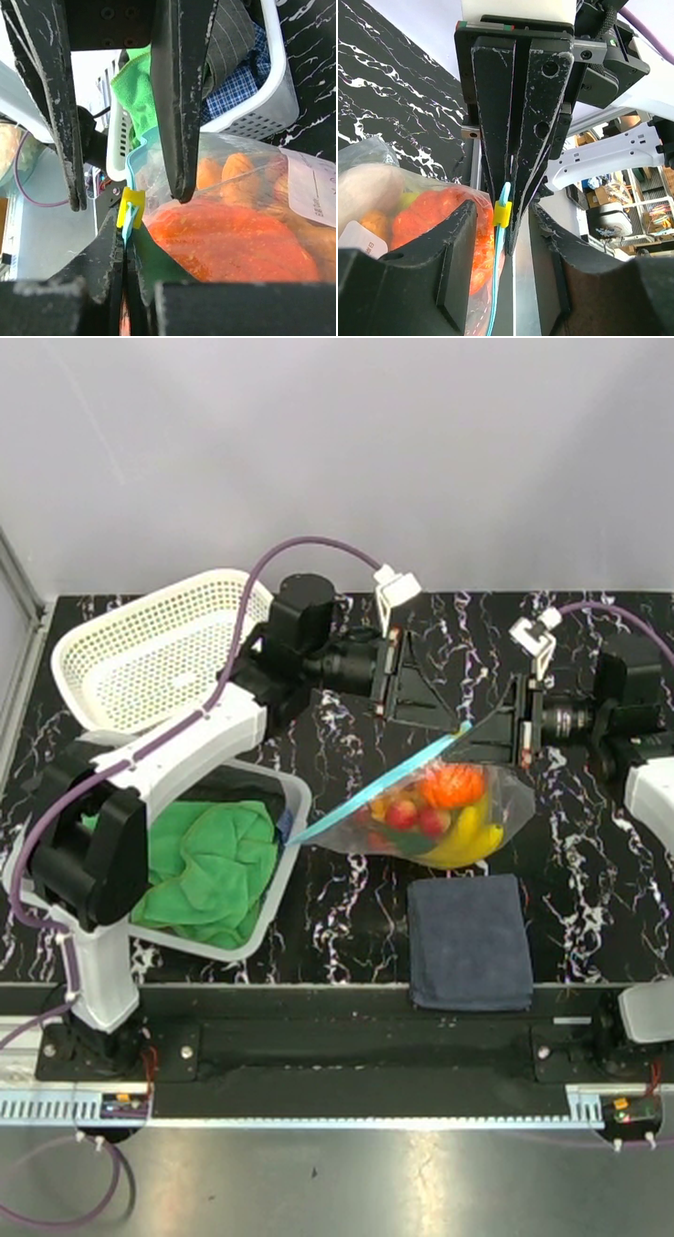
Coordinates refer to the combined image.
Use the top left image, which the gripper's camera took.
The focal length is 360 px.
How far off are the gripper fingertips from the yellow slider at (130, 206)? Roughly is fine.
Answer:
3cm
